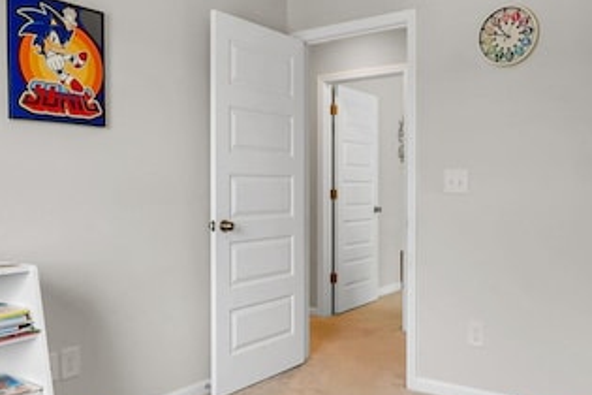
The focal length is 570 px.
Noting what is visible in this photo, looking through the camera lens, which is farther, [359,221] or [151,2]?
[359,221]

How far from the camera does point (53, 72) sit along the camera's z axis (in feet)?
8.20

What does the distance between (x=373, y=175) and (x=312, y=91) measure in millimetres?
1113

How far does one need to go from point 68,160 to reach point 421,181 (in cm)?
183

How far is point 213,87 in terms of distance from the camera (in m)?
3.07

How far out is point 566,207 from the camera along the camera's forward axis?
2.73 meters

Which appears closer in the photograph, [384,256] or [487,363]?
[487,363]

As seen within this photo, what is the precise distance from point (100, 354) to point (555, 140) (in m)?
2.41

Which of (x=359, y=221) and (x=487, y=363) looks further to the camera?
(x=359, y=221)

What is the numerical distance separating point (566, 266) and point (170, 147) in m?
2.09

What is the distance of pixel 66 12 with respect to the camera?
2.53 meters

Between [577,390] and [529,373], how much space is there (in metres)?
0.23

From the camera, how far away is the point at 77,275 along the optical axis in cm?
262

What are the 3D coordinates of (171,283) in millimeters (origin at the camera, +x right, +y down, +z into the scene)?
(-647, 450, 3060)

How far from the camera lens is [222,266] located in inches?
123

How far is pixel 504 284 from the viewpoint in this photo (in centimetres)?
292

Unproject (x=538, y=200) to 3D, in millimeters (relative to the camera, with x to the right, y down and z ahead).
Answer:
(1224, 13, 2812)

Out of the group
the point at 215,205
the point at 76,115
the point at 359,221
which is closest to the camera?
the point at 76,115

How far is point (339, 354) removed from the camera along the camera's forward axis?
393cm

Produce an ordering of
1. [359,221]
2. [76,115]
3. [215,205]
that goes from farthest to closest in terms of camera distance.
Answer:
1. [359,221]
2. [215,205]
3. [76,115]

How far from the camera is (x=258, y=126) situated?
3333 millimetres

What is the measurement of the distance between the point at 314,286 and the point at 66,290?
9.44 ft

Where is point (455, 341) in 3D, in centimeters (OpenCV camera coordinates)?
(88, 78, 309)
